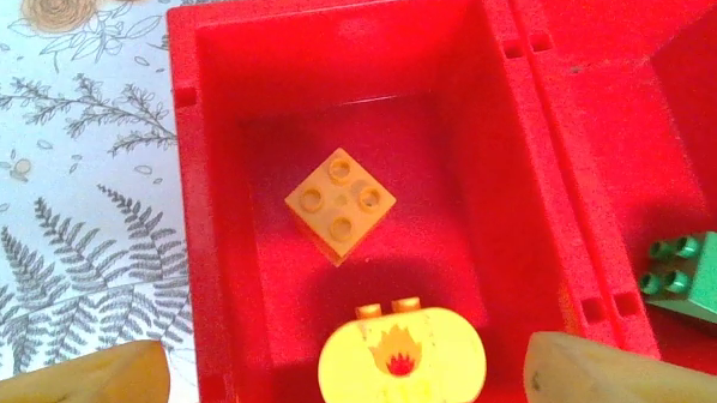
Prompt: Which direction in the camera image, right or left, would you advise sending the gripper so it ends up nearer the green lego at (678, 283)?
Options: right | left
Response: right

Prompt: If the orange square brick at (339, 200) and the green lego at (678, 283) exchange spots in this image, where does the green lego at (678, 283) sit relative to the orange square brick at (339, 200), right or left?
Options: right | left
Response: left

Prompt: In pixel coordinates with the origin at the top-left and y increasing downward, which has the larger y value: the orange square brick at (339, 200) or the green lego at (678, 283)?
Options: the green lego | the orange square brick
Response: the green lego

